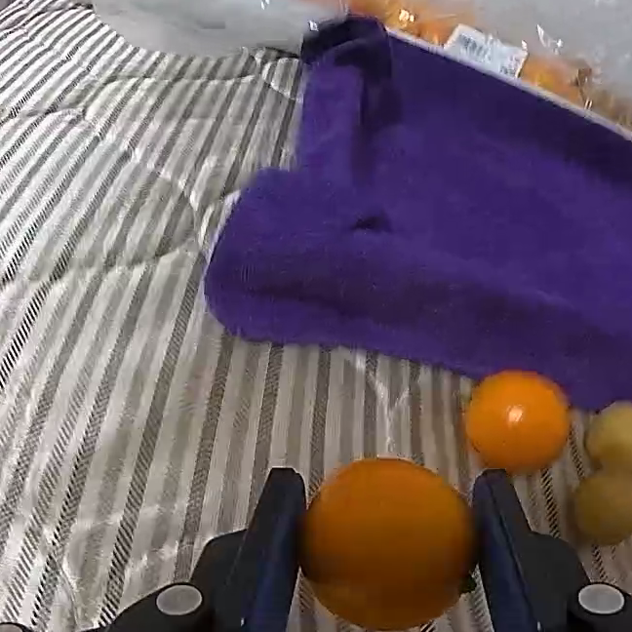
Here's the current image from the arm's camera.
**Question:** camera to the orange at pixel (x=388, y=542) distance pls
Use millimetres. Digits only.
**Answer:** 99

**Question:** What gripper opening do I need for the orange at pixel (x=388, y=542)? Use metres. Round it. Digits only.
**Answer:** 0.03

